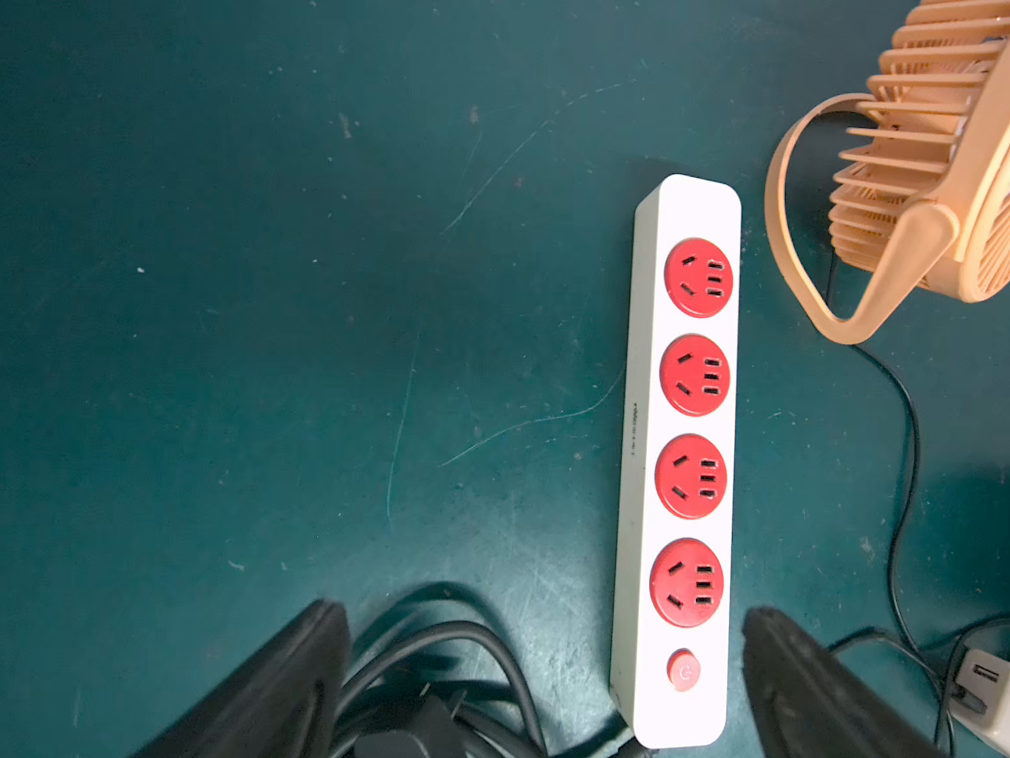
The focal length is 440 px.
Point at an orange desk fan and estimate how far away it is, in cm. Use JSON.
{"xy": [1004, 86], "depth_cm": 15.2}
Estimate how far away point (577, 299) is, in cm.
22.6
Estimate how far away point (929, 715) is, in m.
0.26
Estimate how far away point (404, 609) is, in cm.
19.8
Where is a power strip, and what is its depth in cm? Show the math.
Position in the image: (672, 582)
Opposite edges: (622, 460), (732, 463)
Span in the image = √((732 − 622)² + (463 − 460)²) = 110 px
True span ≈ 5.1 cm
Distance from the camera = focal length × true span ÷ span in the image = 440 × 5.1 ÷ 110 = 20.4 cm
